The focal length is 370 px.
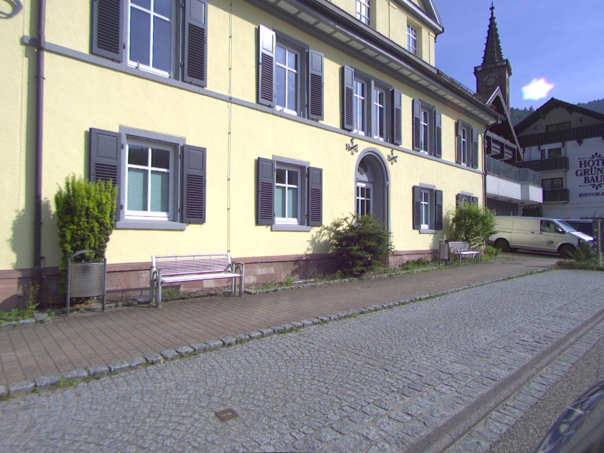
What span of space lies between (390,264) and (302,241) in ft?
9.76

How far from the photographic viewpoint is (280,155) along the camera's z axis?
9.52 meters

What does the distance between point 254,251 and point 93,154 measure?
400 cm

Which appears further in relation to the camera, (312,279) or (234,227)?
(312,279)

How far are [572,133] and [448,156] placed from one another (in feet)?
91.9

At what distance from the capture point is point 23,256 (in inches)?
223

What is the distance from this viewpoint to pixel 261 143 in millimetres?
9051

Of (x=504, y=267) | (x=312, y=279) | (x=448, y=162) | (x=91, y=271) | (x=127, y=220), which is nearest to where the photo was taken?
(x=91, y=271)

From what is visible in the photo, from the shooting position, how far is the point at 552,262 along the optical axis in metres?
15.6

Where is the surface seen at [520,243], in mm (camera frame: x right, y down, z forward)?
(11701, 872, 20910)

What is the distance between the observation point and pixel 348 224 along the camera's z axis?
10.5 metres

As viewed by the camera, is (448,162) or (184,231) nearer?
(184,231)

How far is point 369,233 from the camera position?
1018 centimetres

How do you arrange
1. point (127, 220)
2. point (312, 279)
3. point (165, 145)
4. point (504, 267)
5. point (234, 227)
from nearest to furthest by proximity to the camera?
point (127, 220) → point (165, 145) → point (234, 227) → point (312, 279) → point (504, 267)

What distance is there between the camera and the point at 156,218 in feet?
24.1

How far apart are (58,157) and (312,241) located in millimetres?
6254

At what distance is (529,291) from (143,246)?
835cm

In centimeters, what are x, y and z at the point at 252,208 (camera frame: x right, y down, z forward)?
(-119, -41, 887)

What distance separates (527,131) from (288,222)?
1532 inches

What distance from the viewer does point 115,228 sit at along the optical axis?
6666 millimetres

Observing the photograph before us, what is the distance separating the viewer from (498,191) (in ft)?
76.0

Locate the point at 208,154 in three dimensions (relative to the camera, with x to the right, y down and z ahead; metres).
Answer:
(-2.05, -1.51, 8.04)

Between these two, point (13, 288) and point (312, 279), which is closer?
point (13, 288)
